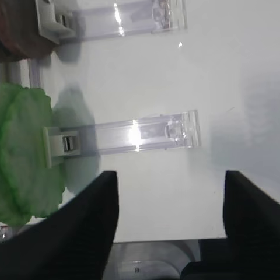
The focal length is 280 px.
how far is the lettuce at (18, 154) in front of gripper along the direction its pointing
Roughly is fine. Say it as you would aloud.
ten centimetres
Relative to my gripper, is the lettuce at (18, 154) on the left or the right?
left
